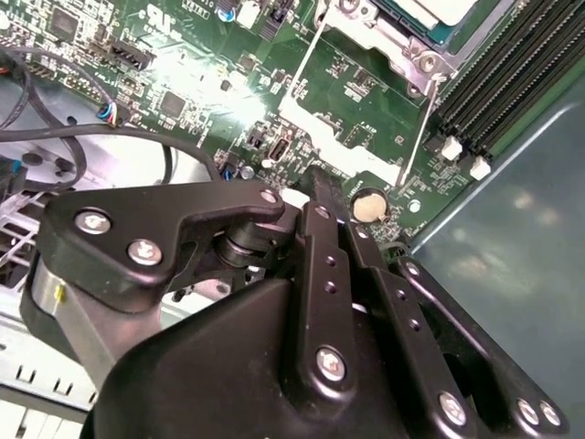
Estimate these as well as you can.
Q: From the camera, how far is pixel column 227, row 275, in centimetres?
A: Approximately 11.4 centimetres
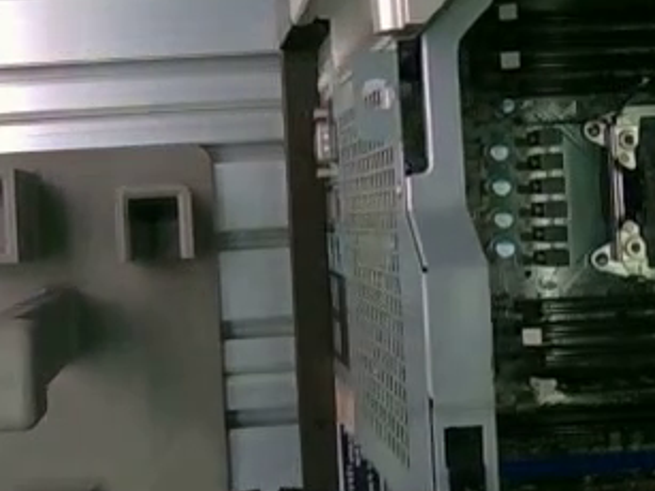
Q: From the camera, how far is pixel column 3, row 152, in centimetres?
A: Approximately 36.1 centimetres
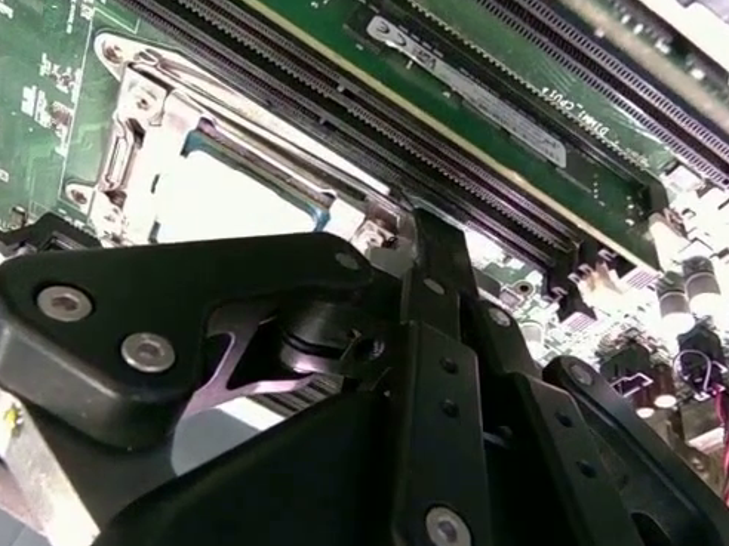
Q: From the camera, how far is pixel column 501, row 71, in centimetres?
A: Approximately 13.0 centimetres
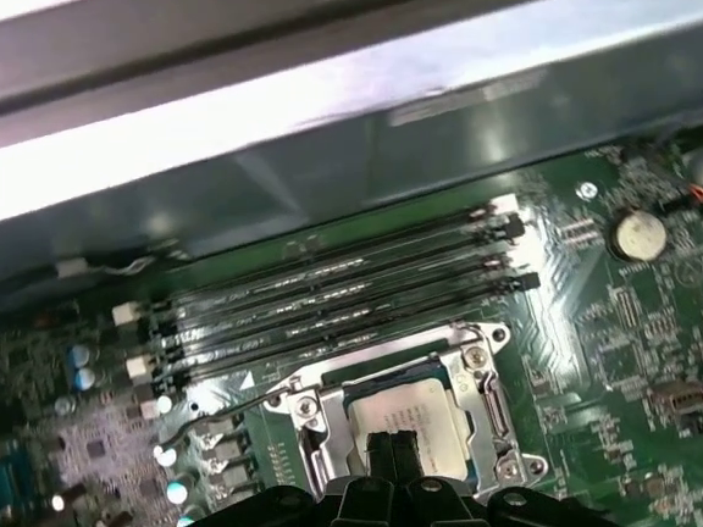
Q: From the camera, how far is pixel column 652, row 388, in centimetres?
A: Approximately 19.6 centimetres
